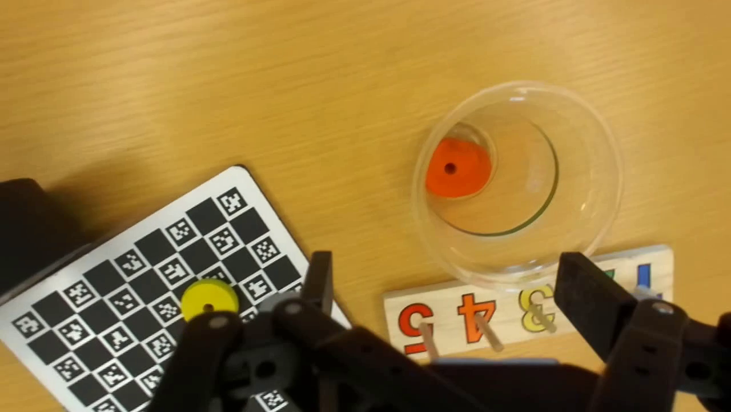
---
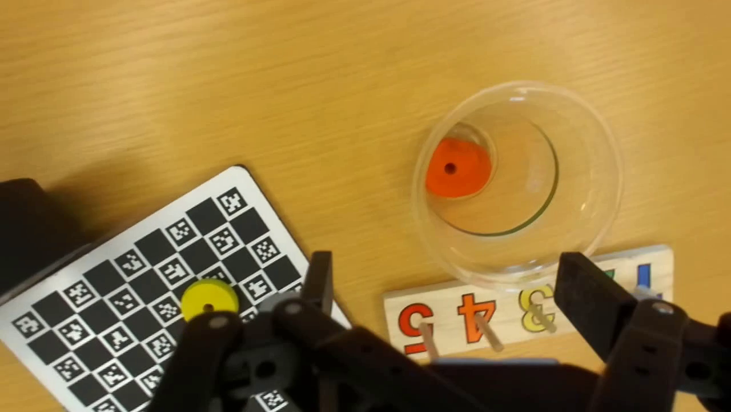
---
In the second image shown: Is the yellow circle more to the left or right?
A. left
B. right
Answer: A
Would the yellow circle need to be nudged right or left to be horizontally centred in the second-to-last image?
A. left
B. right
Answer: B
